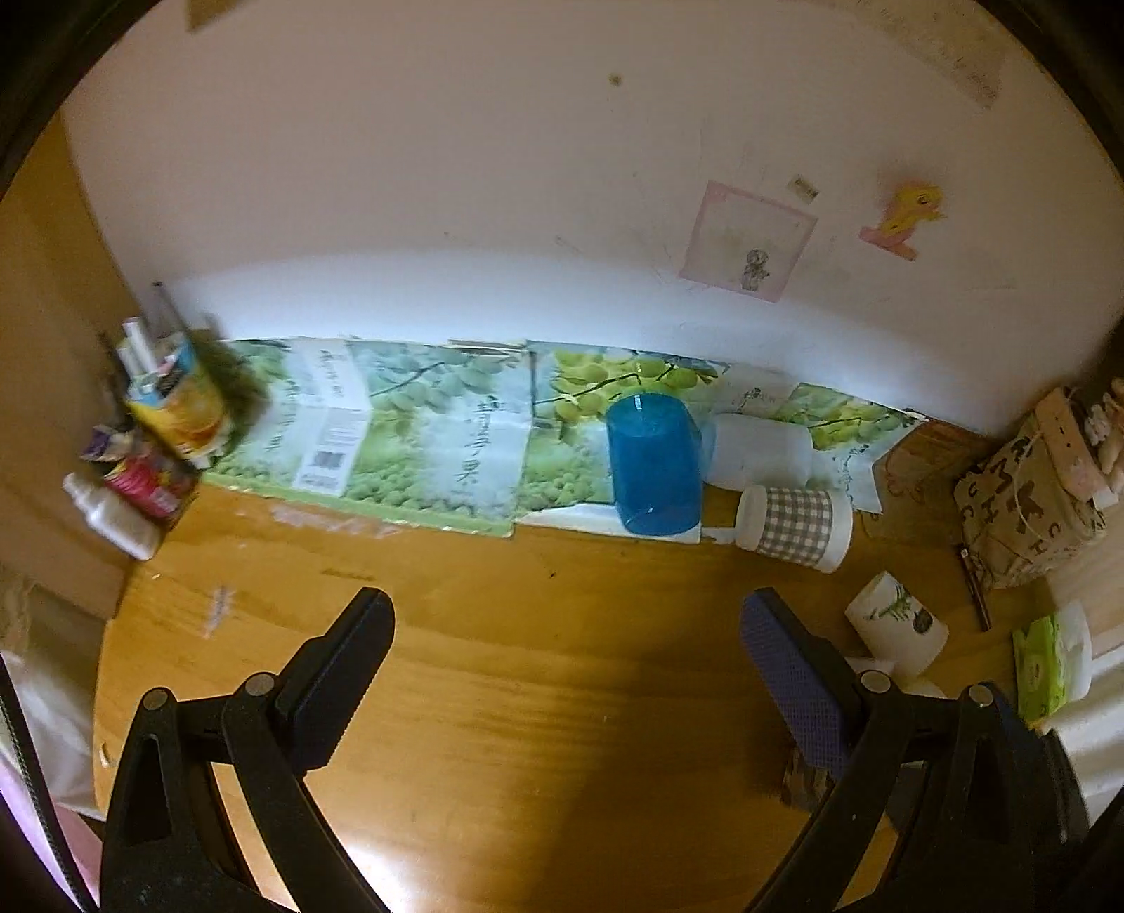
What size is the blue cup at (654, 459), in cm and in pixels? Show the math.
Real span ~ 11.2 cm
Edge pixels: (647, 393), (664, 535)
Span in pixels = sqrt((664 - 647)**2 + (535 - 393)**2) = 143 px
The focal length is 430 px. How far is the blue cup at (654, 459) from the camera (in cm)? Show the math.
Depth = focal length * real span / span in pixels = 430 * 11.2 / 143 = 33.7 cm
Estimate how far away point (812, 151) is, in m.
0.156
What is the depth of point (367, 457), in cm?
36.1
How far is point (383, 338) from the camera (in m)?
0.310
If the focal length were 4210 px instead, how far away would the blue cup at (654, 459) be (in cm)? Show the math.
Depth = focal length * real span / span in pixels = 4210 * 11.2 / 143 = 329.7 cm
